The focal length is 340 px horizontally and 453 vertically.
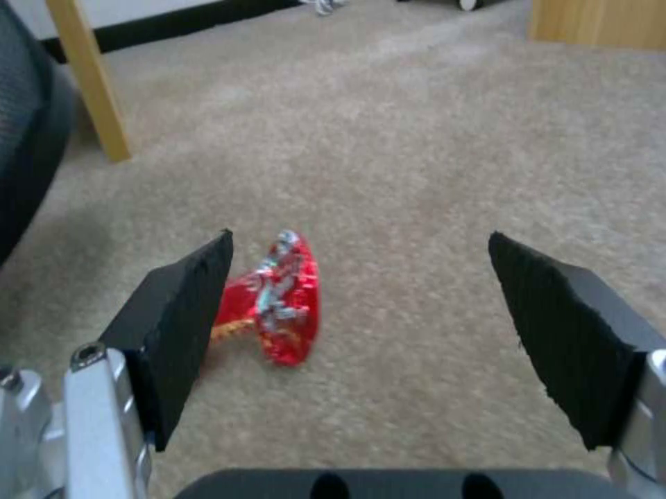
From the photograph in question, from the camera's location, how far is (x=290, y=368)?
196 millimetres

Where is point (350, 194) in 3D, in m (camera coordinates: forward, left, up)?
(0.310, -0.015, 0.038)

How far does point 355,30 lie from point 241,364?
65.8 cm

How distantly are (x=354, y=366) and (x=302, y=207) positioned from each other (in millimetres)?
139

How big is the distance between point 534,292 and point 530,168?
0.253 meters

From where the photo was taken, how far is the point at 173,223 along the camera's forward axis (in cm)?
30.3

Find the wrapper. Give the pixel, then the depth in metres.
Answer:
(278, 299), 0.171 metres

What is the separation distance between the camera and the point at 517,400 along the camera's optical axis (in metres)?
0.177

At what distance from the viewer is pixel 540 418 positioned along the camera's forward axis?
0.170 meters

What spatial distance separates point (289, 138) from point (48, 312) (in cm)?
25.4

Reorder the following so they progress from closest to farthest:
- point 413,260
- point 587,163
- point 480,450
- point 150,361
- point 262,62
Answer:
1. point 150,361
2. point 480,450
3. point 413,260
4. point 587,163
5. point 262,62

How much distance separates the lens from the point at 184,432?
0.580 ft

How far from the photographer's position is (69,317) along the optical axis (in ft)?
0.781

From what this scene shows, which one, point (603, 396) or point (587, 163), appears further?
point (587, 163)

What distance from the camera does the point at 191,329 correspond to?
94mm

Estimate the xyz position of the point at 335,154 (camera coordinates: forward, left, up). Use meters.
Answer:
(0.361, -0.001, 0.077)

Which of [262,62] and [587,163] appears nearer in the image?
[587,163]

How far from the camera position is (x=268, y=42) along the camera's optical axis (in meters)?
0.716
